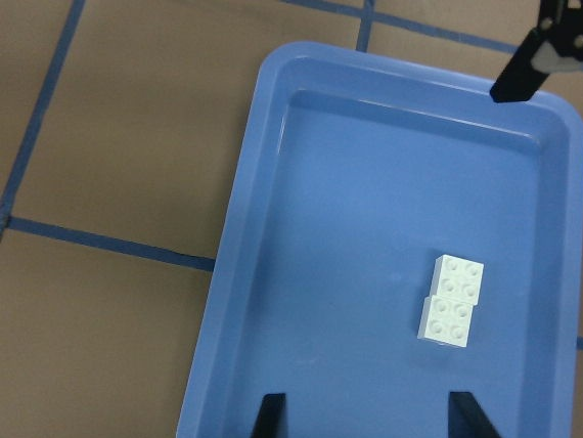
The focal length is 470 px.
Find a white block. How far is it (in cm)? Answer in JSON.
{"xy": [457, 276], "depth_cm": 38.1}
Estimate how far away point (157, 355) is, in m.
0.36
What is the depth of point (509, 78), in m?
0.25
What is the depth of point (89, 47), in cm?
40.5
